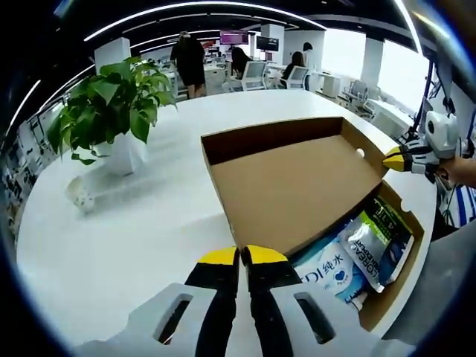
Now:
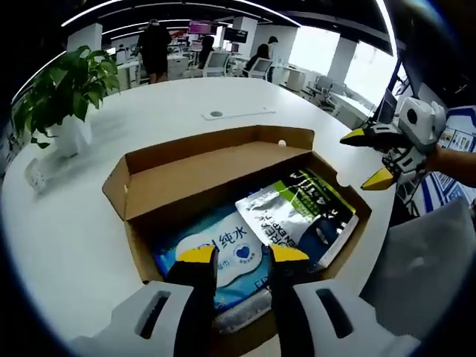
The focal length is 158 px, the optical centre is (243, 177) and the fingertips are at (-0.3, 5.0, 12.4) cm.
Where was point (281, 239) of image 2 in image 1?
[369, 262]
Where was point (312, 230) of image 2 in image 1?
[387, 252]
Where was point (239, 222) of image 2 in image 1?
[337, 250]
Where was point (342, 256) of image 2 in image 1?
[405, 270]
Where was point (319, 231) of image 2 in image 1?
[391, 252]
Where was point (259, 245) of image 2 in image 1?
[351, 268]
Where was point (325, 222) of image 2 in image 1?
[394, 244]
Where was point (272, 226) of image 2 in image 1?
[363, 252]
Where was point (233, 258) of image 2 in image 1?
[333, 281]
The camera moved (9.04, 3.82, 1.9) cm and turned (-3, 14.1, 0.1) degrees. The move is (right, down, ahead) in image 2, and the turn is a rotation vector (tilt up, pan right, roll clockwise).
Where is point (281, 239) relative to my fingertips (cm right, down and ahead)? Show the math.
Match in image 1: (369, 262)
Lens distortion: too large to triangulate
Depth by eye ≈ 16.4 cm
Right of the camera ≈ 4.3 cm
Down from the camera ≈ 7.0 cm
From the fingertips = (right, down, depth) - fingertips = (4.3, 7.0, 16.4) - (-0.3, 5.0, 12.4) = (4.6, 2.0, 4.0) cm
Would closing now pinch that exact spot? no
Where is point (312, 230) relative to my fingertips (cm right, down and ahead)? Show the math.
Match in image 1: (387, 252)
Lens distortion: too large to triangulate
Depth by eye ≈ 17.4 cm
Right of the camera ≈ 8.5 cm
Down from the camera ≈ 6.6 cm
From the fingertips = (right, down, depth) - fingertips = (8.5, 6.6, 17.4) - (-0.3, 5.0, 12.4) = (8.8, 1.6, 5.0) cm
Would closing now pinch that exact spot? no
